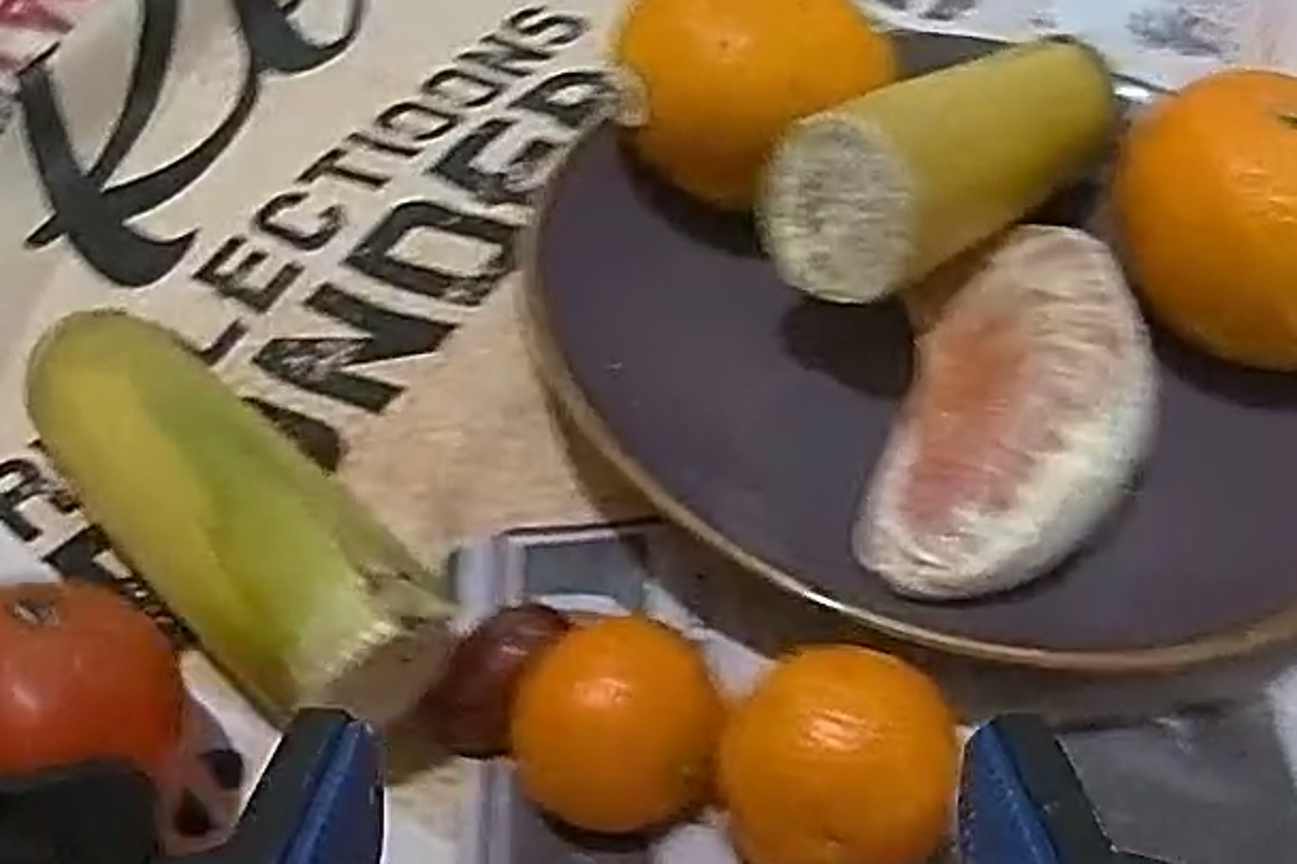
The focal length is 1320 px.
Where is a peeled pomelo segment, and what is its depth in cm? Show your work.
Position in the image: (1037, 393)
Opposite edges: (911, 386), (1140, 460)
Size in the image = sqrt((1140 - 911)^2 + (460 - 386)^2) = 241 px
Real size: about 4.4 cm
Distance from the camera = focal length * real size / size in the image = 1320 * 4.4 / 241 = 24.1 cm
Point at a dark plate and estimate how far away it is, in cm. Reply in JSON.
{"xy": [728, 393], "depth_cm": 25.7}
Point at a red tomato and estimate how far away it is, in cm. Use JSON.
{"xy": [18, 673], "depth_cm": 17.1}
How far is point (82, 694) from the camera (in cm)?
17.4
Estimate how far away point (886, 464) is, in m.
0.230
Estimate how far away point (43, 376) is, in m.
0.240
